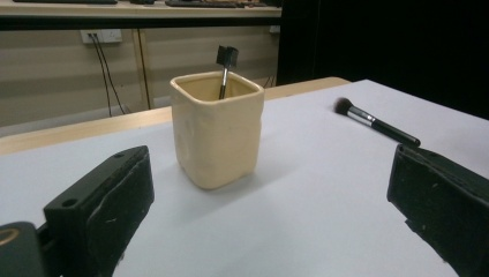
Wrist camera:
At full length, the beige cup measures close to 13 cm.
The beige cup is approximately 10 cm in width.
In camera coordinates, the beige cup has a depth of 23 cm.
